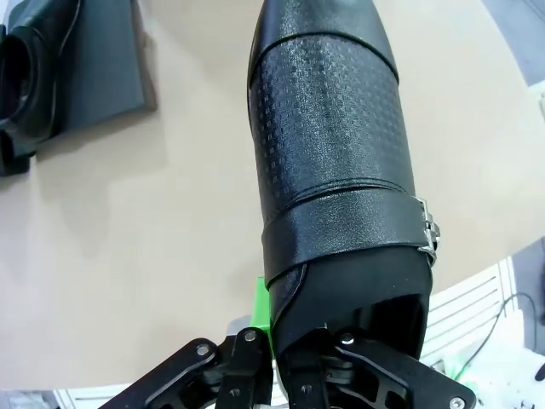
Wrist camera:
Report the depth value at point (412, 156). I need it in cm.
Point (412, 156) sits about 40.6 centimetres away.
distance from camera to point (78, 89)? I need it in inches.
Approximately 12.2 inches.
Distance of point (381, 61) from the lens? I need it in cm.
Close to 11.3 centimetres.
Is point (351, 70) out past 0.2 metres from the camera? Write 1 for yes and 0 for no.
0
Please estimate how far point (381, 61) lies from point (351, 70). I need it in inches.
I get 0.7 inches.
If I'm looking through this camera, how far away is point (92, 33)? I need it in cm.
Looks like 29.9 centimetres.
